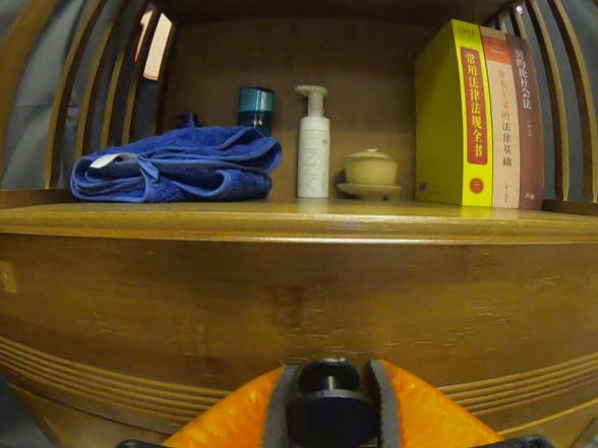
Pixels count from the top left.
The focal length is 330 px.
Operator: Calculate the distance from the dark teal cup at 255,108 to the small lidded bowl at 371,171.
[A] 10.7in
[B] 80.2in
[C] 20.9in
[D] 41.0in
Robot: [A] 10.7in
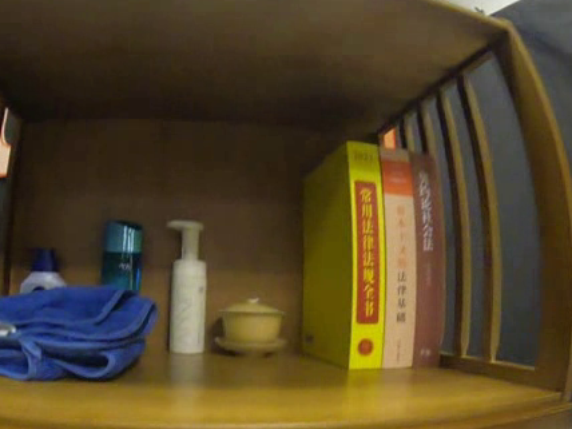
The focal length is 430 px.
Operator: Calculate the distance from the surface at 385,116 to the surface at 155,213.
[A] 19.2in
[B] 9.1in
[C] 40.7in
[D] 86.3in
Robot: [A] 19.2in
